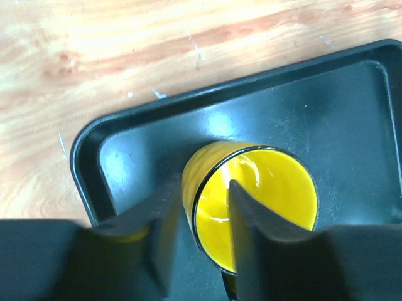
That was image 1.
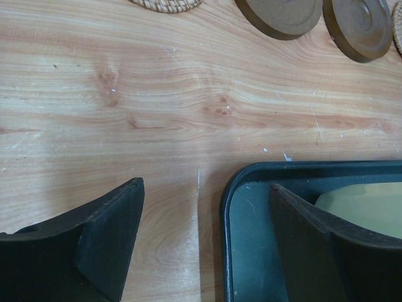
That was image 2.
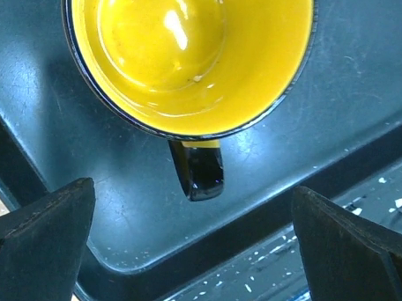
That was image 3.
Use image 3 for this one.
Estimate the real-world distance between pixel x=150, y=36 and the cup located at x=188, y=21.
The actual distance between pixel x=150, y=36 and the cup located at x=188, y=21 is close to 0.020m.
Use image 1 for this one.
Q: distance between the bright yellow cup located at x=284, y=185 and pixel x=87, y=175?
The distance from the bright yellow cup located at x=284, y=185 to pixel x=87, y=175 is 0.156m.
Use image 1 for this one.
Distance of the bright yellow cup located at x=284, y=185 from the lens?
The camera sees the bright yellow cup located at x=284, y=185 at a depth of 0.189m.
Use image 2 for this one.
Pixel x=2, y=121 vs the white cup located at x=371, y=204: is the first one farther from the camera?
no
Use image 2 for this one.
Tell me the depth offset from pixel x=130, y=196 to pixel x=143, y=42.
Relative to pixel x=130, y=196, pixel x=143, y=42 is further back by 0.068m.
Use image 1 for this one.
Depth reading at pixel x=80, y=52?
Seen from the camera, pixel x=80, y=52 lies at a depth of 0.199m.
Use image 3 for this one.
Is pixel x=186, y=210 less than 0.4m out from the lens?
yes
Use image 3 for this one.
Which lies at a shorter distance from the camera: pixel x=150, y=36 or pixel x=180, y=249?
In the comparison between pixel x=150, y=36 and pixel x=180, y=249, the closer to the camera is pixel x=150, y=36.
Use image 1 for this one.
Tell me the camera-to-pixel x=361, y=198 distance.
Measured from the camera, pixel x=361, y=198 is 0.278m away.
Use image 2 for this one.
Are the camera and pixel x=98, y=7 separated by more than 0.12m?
yes
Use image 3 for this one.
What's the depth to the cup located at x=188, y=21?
The depth of the cup located at x=188, y=21 is 0.173m.
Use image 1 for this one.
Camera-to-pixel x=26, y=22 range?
Looking through the camera, pixel x=26, y=22 is about 0.188m away.
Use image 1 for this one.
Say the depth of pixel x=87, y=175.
Pixel x=87, y=175 appears at a camera distance of 0.196m.
